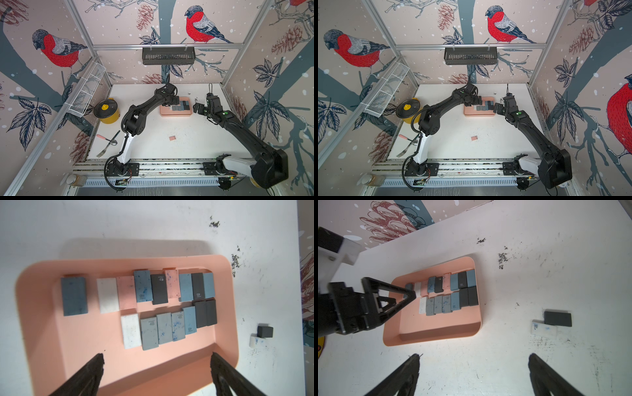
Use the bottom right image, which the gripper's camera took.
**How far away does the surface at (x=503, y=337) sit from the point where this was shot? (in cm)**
approximately 24.8 cm

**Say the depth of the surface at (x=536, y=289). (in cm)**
approximately 25.7 cm

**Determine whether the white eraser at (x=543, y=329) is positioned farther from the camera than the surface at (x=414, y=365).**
yes

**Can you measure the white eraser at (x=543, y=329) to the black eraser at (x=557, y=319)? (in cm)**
approximately 3.6 cm

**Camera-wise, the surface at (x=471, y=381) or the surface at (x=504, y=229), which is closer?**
the surface at (x=471, y=381)

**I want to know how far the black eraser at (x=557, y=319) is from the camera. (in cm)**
approximately 22.2 cm

